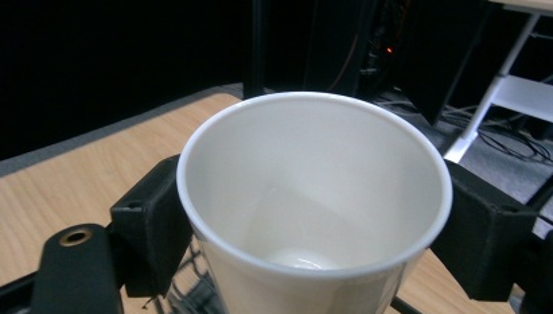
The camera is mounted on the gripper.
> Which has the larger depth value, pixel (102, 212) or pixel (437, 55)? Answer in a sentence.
Pixel (437, 55) sits farther back.
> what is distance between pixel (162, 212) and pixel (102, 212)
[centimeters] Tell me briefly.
Close to 33 cm.
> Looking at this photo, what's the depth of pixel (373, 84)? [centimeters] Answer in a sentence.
The camera is 175 cm from pixel (373, 84).
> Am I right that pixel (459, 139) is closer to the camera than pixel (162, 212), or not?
no
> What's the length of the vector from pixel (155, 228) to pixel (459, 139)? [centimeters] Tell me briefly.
About 180 cm.
